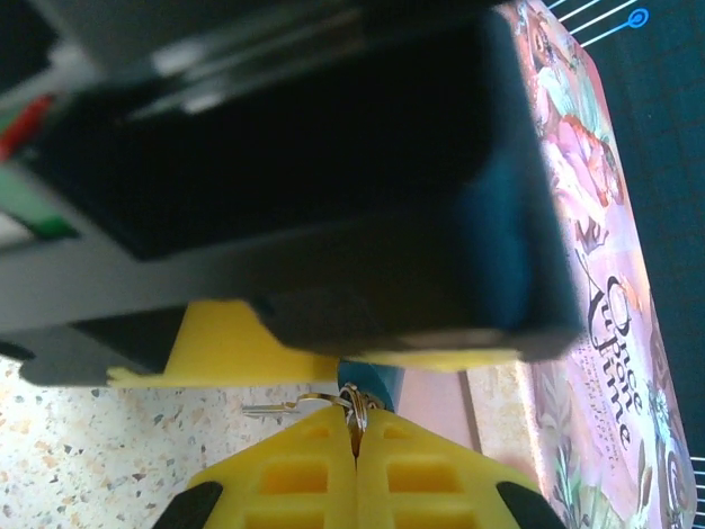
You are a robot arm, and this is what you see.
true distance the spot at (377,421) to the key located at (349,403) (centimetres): 1
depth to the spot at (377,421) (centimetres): 8
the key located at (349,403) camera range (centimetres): 9
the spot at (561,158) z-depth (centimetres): 17
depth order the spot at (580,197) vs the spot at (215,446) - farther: spot at (580,197)
